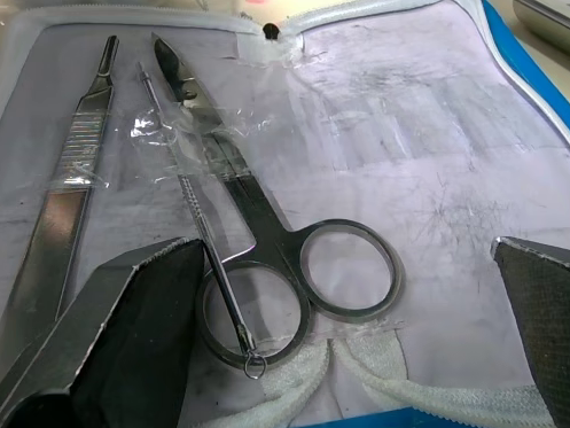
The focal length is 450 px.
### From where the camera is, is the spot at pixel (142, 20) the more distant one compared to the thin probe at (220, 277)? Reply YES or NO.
YES

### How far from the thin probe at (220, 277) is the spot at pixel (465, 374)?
~0.054m

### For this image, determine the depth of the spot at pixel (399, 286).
~0.101m

